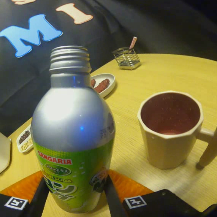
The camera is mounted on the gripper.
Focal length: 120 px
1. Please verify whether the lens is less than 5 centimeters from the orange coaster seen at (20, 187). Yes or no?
No
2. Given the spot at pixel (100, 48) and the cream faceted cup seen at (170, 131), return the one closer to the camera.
cream faceted cup seen at (170, 131)
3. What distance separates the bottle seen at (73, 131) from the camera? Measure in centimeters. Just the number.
6.8
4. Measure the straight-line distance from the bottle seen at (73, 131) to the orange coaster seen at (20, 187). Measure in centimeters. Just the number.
8.4
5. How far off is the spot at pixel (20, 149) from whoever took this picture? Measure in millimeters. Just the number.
319
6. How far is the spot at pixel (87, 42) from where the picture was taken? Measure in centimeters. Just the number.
71.0
